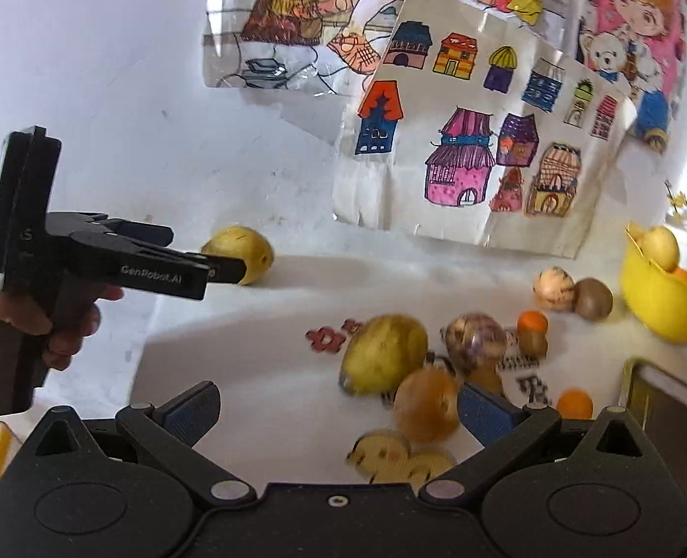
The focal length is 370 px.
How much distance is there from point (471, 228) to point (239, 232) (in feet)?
0.846

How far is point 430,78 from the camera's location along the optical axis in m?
0.314

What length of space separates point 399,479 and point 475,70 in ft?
1.196

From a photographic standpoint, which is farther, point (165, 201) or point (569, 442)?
point (165, 201)

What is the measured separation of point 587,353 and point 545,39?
0.349 m

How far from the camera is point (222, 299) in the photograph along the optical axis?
0.319m

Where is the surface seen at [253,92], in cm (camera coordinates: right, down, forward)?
(-8.4, -17.7, 30.8)

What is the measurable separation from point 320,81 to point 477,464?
1.113ft

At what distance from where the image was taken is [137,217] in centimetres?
35.5

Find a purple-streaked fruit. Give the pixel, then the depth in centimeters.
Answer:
(475,340), 26.4 centimeters

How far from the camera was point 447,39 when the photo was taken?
28.8 cm

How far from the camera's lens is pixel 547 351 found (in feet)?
1.063

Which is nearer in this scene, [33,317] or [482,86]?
[33,317]

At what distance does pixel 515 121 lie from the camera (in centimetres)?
34.2

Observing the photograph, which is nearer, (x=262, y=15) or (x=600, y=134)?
(x=262, y=15)

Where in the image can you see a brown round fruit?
(426, 403)

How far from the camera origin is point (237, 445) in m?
0.203

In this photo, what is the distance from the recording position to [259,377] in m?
0.252

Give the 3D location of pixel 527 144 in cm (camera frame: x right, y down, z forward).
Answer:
(21.0, -15.6, 36.3)
